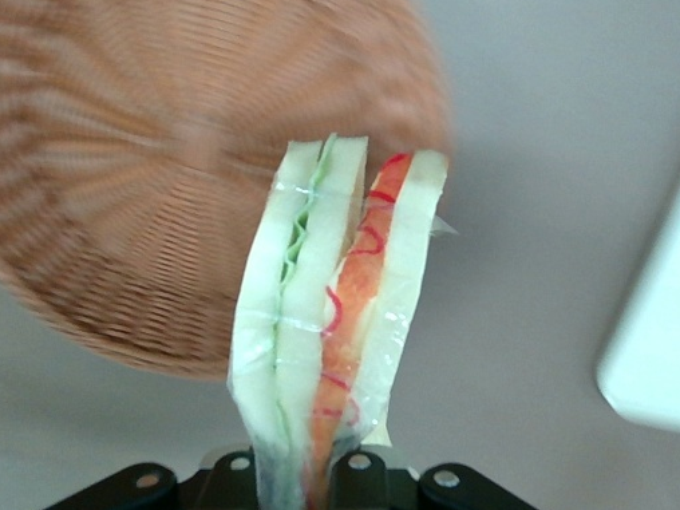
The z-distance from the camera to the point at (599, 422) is 407 mm.
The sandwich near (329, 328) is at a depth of 127 mm.
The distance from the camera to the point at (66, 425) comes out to 437 mm.
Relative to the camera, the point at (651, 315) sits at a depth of 368 mm.
